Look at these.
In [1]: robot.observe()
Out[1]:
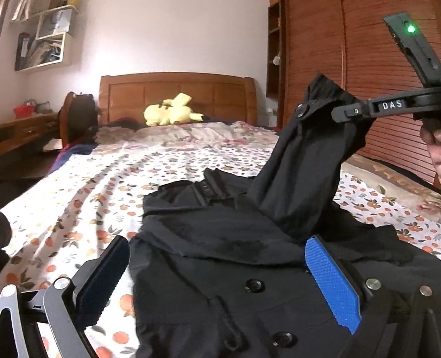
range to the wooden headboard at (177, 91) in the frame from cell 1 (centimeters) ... 183.6
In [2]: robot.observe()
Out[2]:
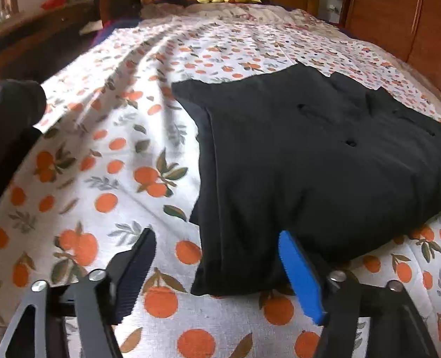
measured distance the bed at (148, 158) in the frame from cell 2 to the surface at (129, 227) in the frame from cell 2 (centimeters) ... 9.0
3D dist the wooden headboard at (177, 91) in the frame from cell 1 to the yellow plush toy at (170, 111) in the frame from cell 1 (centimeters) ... 27.6
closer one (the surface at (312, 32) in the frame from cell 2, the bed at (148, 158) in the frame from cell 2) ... bed at (148, 158) in the frame from cell 2
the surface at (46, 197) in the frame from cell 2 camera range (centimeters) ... 16.8
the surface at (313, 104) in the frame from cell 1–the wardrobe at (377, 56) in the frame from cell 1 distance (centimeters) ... 104.2
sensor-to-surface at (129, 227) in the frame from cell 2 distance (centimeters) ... 15.5
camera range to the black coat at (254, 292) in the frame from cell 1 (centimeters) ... 25.7
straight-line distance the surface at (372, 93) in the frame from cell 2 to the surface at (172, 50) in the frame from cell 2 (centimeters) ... 44.9
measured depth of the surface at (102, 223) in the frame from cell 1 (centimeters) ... 40.3
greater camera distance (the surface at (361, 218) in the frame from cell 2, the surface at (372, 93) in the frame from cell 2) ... surface at (372, 93) in the frame from cell 2
